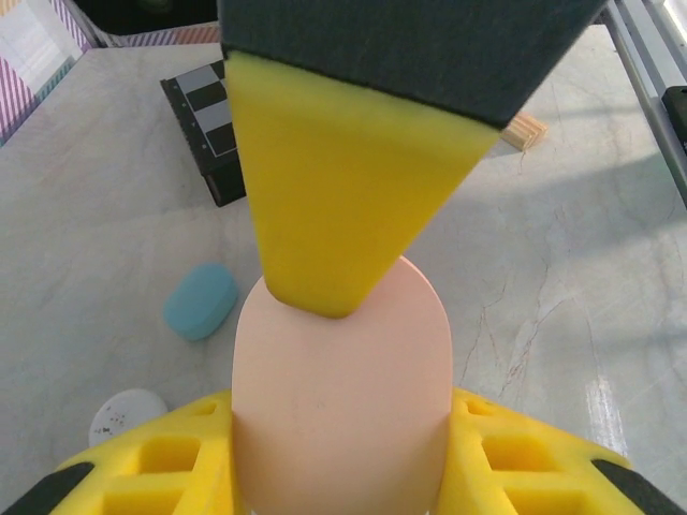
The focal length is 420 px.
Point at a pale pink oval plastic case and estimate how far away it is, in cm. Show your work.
Pixel: (341, 401)
Edges: (232, 386), (451, 386)
Apparent size = 451 - 232 = 219 px
Real size ~ 4.0 cm
Distance from the camera = focal length * real size / apparent size = 420 * 4.0 / 219 = 7.7 cm
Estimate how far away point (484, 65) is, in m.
0.043
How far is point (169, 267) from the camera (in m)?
0.360
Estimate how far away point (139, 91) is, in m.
0.536
